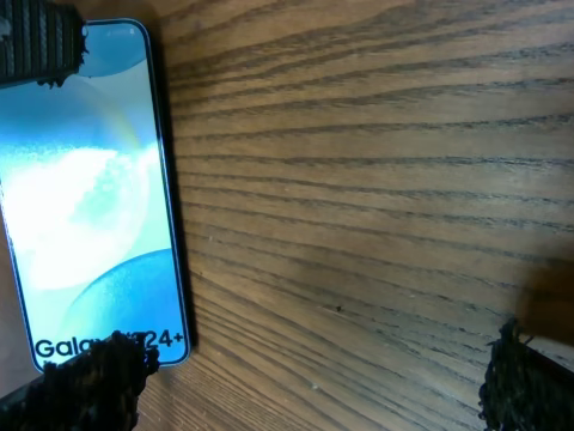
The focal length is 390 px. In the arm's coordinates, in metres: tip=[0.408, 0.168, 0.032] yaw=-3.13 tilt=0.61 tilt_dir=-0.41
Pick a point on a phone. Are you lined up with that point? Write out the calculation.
Phone: pixel (74, 133)
Going straight down, the gripper lands at: (385, 299)
Offset right in the image ≈ -0.135 m
Offset up in the image ≈ 0.054 m
Image right, in the arm's axes = (cos(yaw), sin(yaw)) = (cos(-3.13), sin(-3.13)) = (-1.000, -0.012)
Image up, in the arm's axes = (-sin(yaw), cos(yaw)) = (0.012, -1.000)
Move = offset right · image right + offset up · image up = -0.135 · (-1.000, -0.012) + 0.054 · (0.012, -1.000) = (0.136, -0.052) m
Goal = tip + move = (0.408, 0.168) + (0.136, -0.052) = (0.544, 0.116) m
Length of the move = √(0.136² + (-0.052)²) = 0.146 m
Lined up (within 0.02 m)? 0.146 ≥ 0.02, so no
